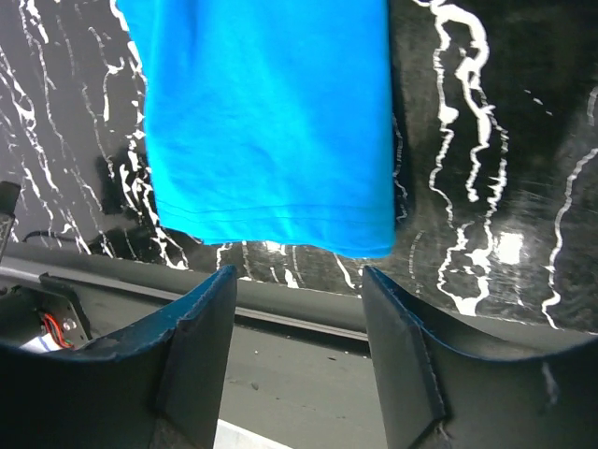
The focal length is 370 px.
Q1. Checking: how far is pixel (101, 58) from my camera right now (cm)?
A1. It's about 23.8 centimeters away.

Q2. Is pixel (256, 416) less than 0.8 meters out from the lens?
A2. yes

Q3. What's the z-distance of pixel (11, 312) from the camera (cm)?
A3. It's about 40.4 centimeters away.

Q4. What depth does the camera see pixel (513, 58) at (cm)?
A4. Maybe 13.8 centimeters.

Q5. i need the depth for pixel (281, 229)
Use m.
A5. Roughly 0.205 meters from the viewpoint.

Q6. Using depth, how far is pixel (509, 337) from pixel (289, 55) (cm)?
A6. It comes to 18.2 centimeters.

